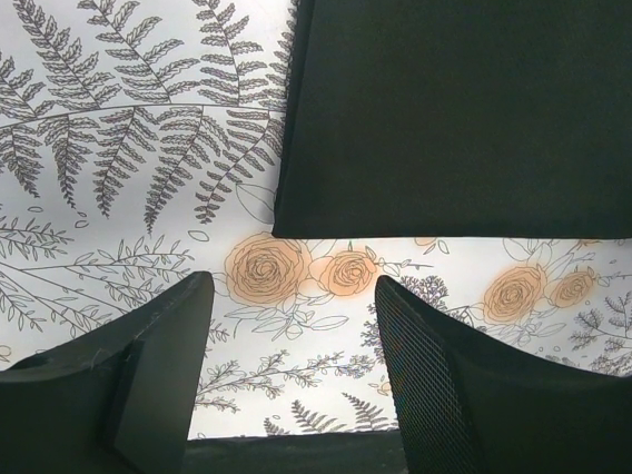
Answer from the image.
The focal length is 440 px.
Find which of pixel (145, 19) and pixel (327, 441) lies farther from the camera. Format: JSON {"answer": "pixel (327, 441)"}
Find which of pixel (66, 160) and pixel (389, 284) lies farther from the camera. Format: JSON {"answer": "pixel (66, 160)"}
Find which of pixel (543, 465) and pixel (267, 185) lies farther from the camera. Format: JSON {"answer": "pixel (267, 185)"}
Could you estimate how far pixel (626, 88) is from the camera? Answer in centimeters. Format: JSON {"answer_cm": 20.7}
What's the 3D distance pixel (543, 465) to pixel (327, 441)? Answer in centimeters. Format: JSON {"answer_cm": 23.8}
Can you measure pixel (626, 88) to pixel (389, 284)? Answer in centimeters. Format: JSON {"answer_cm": 16.4}
